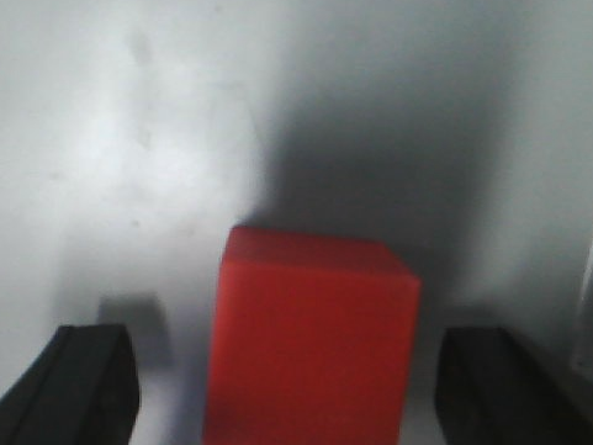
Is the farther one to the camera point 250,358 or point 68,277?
point 68,277

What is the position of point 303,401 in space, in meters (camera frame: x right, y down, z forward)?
(0.001, 0.032, 0.109)

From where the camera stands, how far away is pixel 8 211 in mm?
133

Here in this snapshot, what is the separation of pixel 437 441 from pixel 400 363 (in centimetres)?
4.7

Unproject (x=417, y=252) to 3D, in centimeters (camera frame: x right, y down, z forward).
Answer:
(2.7, 0.7, 13.7)

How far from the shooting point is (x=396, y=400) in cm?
11.0

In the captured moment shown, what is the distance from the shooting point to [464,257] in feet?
0.452

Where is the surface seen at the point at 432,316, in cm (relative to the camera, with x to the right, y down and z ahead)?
(3.1, 2.1, 14.0)

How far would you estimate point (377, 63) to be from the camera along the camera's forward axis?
13.0 centimetres

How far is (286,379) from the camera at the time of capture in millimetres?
109

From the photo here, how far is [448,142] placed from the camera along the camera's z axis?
13.3 cm

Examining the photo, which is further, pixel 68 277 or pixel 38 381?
pixel 68 277

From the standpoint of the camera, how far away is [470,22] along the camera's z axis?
129 mm

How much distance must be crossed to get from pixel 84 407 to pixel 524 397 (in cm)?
6.7

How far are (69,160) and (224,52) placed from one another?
1.62 inches

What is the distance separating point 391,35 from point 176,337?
8.2 cm

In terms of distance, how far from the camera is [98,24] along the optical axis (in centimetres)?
12.7

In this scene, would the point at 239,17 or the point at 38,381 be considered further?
the point at 239,17

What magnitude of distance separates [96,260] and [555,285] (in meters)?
0.102

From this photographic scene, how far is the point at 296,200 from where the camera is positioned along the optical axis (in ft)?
0.442

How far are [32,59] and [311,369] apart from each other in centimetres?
8.6
